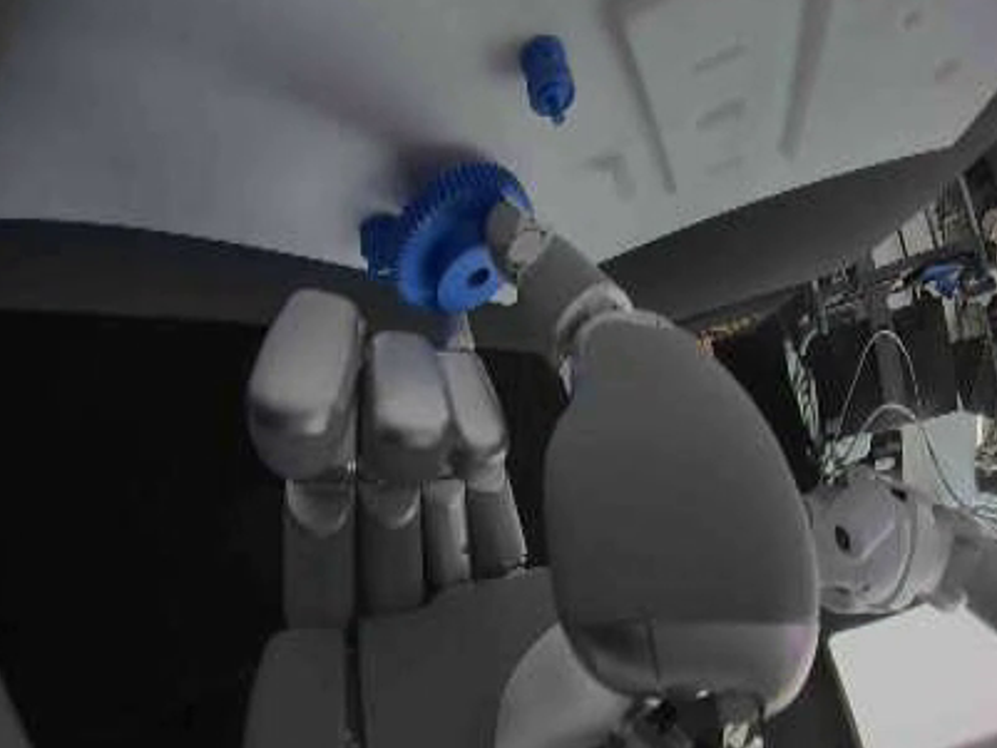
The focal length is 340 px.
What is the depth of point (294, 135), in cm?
8.1
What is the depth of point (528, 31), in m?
0.073
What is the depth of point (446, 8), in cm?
6.3
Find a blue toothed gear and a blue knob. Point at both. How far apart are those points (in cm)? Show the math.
Blue toothed gear: pixel (436, 254), depth ≈ 12.7 cm
Blue knob: pixel (543, 58), depth ≈ 7.7 cm
Offset in the image plane ≈ 5.1 cm
Depth offset = 12.7 - 7.7 = 5.0 cm
Distance = sqrt(offset in the image plane^2 + depth offset^2) = sqrt(5.1^2 + 5.0^2) = 7.1 cm
